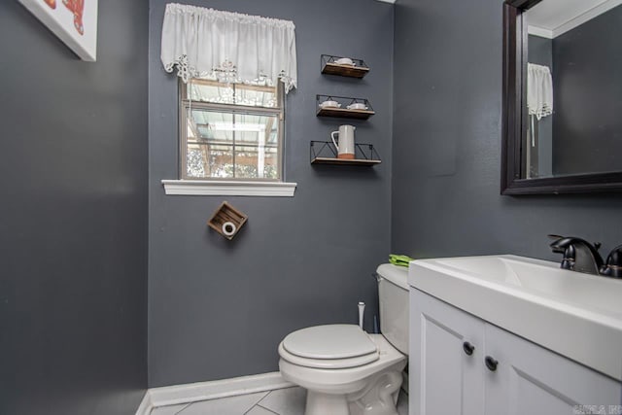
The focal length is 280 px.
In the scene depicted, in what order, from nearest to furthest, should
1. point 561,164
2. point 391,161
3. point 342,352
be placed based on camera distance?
point 561,164 → point 342,352 → point 391,161

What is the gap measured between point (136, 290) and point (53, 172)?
0.87 metres

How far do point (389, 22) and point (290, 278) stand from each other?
189 cm

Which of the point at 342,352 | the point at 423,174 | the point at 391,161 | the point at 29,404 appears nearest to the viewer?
the point at 29,404

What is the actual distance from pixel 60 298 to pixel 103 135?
1.97 feet

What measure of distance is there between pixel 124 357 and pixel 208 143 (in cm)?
119

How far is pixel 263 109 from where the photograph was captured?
71.6 inches

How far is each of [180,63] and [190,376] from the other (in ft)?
6.00

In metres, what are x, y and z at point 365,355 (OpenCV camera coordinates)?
(0.26, 0.69, 1.32)

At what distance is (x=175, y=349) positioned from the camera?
1.67 metres

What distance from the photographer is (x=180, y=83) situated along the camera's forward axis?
170 cm

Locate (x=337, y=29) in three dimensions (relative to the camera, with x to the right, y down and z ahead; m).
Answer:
(0.18, -1.19, 1.90)

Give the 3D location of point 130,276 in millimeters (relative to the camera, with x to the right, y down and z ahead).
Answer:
(-869, 333, 1366)

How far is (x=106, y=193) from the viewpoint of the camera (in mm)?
1100

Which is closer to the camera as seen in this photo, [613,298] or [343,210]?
[613,298]

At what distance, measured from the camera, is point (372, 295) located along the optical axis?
6.42 ft

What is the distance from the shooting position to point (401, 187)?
1.88m

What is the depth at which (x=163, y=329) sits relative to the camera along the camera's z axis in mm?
1650

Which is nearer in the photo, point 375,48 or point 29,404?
point 29,404

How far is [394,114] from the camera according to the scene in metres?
1.97

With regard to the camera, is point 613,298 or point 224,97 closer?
point 613,298

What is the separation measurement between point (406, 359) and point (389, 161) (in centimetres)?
123

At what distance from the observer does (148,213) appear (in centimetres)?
163
